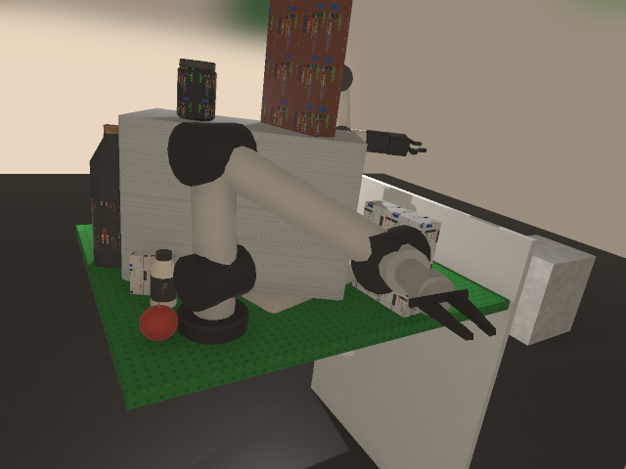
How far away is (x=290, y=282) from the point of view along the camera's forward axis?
0.956 metres

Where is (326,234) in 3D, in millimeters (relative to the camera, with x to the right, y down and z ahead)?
(22, 1, 721)

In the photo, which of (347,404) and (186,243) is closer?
(186,243)

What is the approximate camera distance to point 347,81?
1.276 metres

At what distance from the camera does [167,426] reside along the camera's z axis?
1.649 metres

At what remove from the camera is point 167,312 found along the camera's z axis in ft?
2.443

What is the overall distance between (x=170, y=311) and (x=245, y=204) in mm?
261

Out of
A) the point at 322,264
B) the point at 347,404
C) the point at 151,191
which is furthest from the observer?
the point at 347,404

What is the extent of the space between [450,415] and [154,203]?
100.6 cm

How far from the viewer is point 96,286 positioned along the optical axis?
2.978ft

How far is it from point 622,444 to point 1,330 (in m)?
2.800

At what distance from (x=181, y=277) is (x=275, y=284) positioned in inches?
9.73

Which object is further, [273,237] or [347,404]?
[347,404]

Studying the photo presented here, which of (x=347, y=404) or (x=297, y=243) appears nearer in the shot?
(x=297, y=243)

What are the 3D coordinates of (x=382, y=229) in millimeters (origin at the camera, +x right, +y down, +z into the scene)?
(117, -9, 742)

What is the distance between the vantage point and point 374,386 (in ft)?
5.163

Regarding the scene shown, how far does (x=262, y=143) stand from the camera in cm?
85.7

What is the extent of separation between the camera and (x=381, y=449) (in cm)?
156.2

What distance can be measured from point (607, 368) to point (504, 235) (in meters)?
1.872

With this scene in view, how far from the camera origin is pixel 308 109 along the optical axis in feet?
2.907

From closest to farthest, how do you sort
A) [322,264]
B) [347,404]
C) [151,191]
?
[151,191]
[322,264]
[347,404]

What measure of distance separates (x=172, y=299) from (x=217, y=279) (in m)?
0.182

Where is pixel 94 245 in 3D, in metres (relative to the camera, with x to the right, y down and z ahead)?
(-0.489, 0.025, 0.990)
